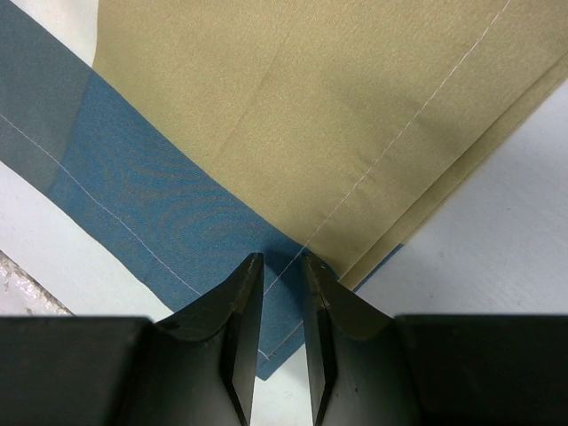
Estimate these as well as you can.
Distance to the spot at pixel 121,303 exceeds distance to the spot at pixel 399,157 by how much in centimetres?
around 8.1 cm
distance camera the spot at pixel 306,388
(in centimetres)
around 17.6 cm
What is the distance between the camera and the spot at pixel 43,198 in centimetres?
around 19.6 cm
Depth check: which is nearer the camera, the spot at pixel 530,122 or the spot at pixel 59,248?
the spot at pixel 530,122
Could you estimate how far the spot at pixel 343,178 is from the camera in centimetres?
around 13.1 cm
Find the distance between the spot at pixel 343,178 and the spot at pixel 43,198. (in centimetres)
around 17.1 cm
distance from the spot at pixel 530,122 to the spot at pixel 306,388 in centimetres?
around 15.0 cm
